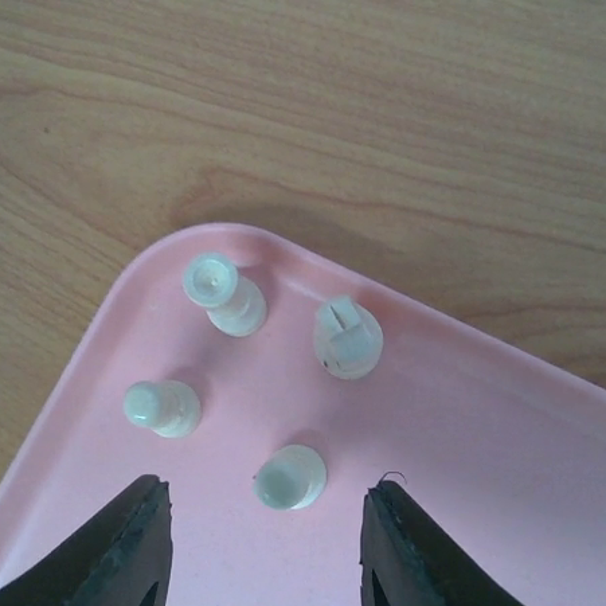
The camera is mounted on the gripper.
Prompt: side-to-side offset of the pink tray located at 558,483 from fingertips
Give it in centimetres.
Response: It comes to 7.0 centimetres to the right.

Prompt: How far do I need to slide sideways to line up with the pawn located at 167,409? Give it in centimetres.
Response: Maybe 2.6 centimetres to the left.

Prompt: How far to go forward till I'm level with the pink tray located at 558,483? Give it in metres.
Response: Roughly 0.028 metres.

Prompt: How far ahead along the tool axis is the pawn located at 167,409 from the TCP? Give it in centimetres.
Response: Something like 3.6 centimetres.

